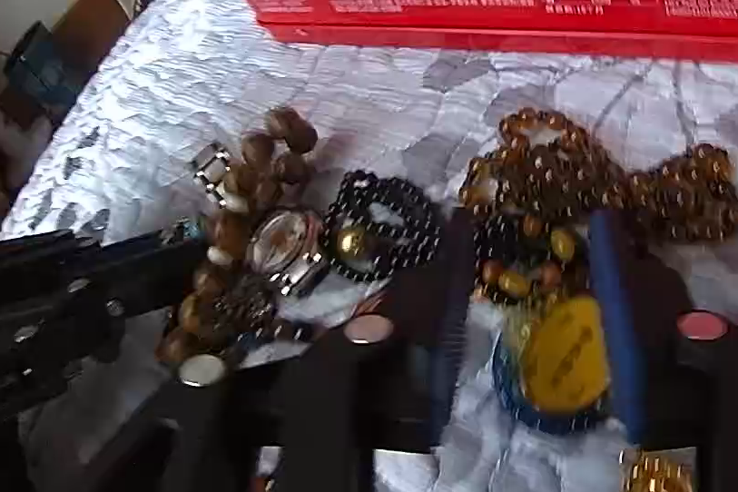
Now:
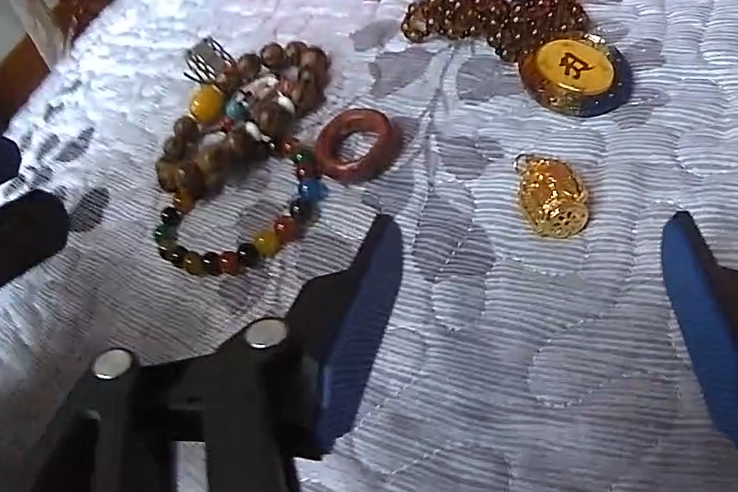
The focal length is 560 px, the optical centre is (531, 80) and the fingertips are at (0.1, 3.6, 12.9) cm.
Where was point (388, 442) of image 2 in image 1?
out of view
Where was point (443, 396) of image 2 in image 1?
out of view
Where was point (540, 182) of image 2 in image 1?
out of view
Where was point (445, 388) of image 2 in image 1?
out of view
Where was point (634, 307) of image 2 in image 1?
out of view
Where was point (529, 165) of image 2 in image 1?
[638, 463]
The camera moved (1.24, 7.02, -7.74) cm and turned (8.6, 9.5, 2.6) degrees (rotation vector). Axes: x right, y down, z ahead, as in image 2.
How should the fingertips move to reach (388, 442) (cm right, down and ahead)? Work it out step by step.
Same point in image 1: out of view, so can't triangulate
Depth: about 11.3 cm
Right of the camera: about -3.5 cm
Down from the camera: about 8.9 cm
Offset = (right, down, depth) - fingertips = (-3.5, 8.9, 11.3) - (0.1, 3.6, 12.9) = (-3.6, 5.3, -1.6) cm
If I closed now, would that point be between the fingertips? no
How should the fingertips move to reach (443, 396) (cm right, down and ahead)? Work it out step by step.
Same point in image 1: out of view, so can't triangulate
Depth: about 12.1 cm
Right of the camera: about -2.2 cm
Down from the camera: about 7.8 cm
Offset = (right, down, depth) - fingertips = (-2.2, 7.8, 12.1) - (0.1, 3.6, 12.9) = (-2.3, 4.2, -0.8) cm
If I closed now, would that point be between the fingertips? no
